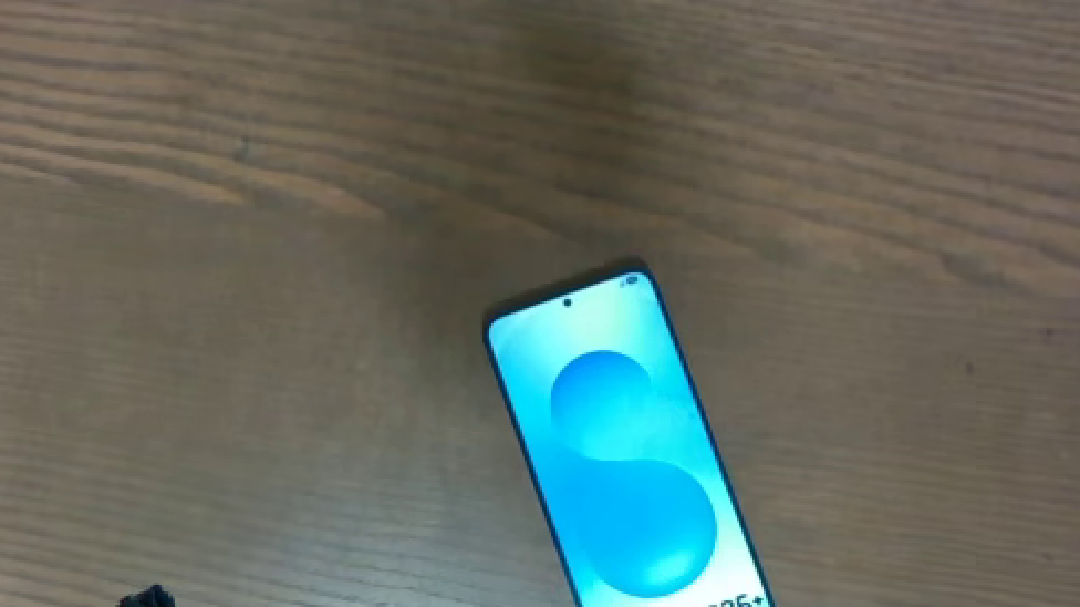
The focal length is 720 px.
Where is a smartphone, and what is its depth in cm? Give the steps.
Location: (649, 532)
Endpoints: (540, 501), (713, 439)
Apparent size = sqrt((713 - 540)^2 + (501 - 439)^2) = 184 px
Real size: about 7.4 cm
Distance from the camera = focal length * real size / apparent size = 720 * 7.4 / 184 = 29.0 cm
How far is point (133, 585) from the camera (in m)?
0.296
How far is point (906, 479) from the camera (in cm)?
29.9
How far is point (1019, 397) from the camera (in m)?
0.302
